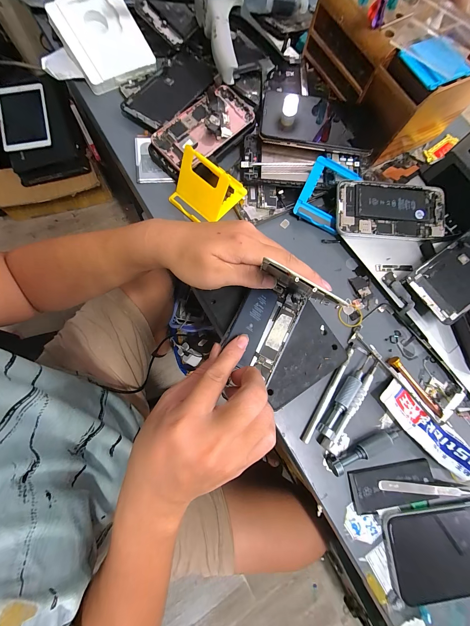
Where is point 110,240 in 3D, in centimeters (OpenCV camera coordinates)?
(-13.9, -8.1, 26.4)

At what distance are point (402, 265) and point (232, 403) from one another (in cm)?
29.0

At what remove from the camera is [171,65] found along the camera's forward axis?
352mm

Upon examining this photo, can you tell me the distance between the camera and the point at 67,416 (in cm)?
27.8

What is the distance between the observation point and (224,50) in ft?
1.009

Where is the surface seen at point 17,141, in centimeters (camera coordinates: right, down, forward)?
(-76.7, -60.8, 83.8)

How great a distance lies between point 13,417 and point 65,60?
1.546 feet

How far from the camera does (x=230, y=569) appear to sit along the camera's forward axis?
39.9 cm

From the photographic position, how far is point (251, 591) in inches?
32.59

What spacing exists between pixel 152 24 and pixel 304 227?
0.369 m

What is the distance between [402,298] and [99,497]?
44.2 cm

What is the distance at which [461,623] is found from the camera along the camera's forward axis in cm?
23.8

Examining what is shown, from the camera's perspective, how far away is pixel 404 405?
27.5cm

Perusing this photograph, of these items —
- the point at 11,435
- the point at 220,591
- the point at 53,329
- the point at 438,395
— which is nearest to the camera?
the point at 11,435

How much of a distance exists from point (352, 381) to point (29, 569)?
0.320m

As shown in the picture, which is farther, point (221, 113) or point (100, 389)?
point (100, 389)

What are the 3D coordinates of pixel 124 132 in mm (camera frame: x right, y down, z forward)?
(-156, -256, 336)

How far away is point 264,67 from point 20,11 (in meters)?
1.275

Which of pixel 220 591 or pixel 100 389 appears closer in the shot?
pixel 100 389

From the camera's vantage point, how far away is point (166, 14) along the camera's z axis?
347 mm

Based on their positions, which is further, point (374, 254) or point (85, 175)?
point (85, 175)

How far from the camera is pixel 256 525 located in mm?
415

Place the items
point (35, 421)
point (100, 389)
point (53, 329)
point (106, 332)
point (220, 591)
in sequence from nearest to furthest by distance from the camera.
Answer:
point (35, 421) → point (100, 389) → point (106, 332) → point (53, 329) → point (220, 591)
